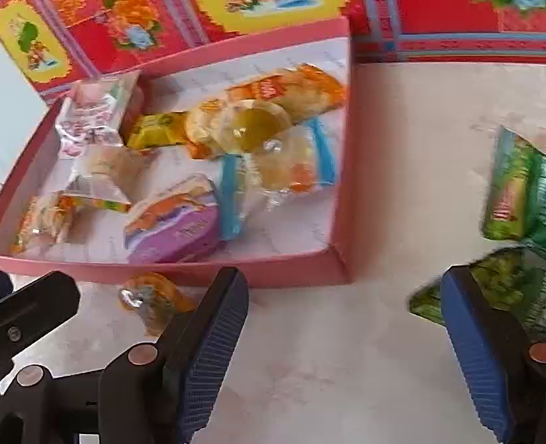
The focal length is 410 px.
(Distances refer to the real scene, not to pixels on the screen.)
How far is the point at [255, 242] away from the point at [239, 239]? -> Around 0.8 centimeters
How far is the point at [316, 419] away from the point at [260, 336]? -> Around 4.0 centimeters
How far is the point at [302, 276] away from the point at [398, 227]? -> Around 4.5 centimeters
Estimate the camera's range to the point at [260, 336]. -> Around 15.9 centimeters
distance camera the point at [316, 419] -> Around 13.3 centimeters
